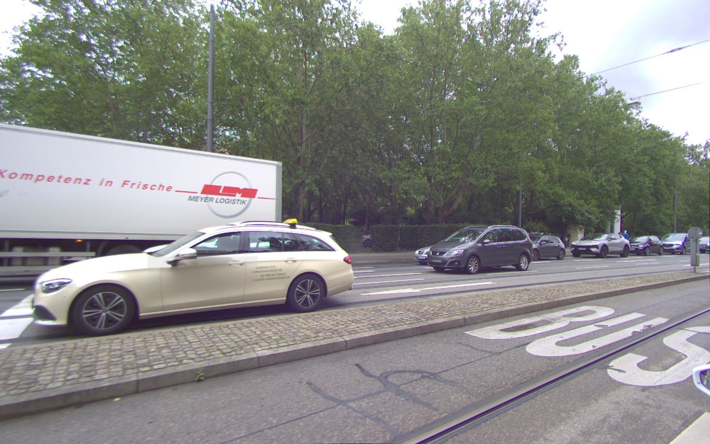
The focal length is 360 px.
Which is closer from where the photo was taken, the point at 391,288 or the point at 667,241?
the point at 391,288

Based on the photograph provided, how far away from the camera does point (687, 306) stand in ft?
24.1

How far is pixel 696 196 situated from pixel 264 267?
82754 millimetres

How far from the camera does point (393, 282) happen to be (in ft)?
30.7

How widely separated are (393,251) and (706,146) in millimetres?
79041

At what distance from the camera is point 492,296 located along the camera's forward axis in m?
7.25

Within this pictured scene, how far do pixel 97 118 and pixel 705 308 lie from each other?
26.5 metres

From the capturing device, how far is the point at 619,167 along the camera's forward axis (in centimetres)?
4286

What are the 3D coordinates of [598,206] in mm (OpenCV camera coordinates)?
(25890, -1854, 39214)

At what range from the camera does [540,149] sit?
38951 millimetres

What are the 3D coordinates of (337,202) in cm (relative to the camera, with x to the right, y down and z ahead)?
(-347, -356, 6101)

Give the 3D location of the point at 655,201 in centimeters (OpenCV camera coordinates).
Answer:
(3955, -298, 4832)

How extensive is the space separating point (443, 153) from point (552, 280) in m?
15.5

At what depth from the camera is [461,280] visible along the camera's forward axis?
10085 millimetres

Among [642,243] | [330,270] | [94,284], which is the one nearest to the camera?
[94,284]

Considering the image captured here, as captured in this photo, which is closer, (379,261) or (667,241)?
(379,261)

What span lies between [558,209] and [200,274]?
3754cm

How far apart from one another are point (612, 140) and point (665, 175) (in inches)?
508

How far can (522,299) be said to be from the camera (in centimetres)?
691

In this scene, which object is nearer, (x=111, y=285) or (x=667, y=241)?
(x=111, y=285)

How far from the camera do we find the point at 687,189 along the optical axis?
2440 inches

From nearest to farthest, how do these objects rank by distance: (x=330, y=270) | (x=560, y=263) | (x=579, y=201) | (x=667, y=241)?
(x=330, y=270) → (x=560, y=263) → (x=667, y=241) → (x=579, y=201)

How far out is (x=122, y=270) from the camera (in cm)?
495
